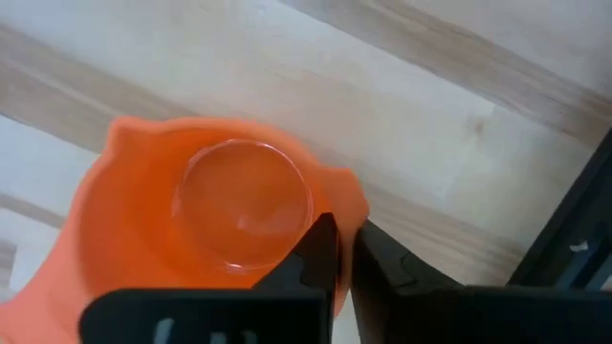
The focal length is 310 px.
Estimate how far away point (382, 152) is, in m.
0.128
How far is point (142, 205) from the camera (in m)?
0.114
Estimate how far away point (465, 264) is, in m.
0.137
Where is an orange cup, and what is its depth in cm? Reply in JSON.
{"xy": [207, 191], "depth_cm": 12.6}
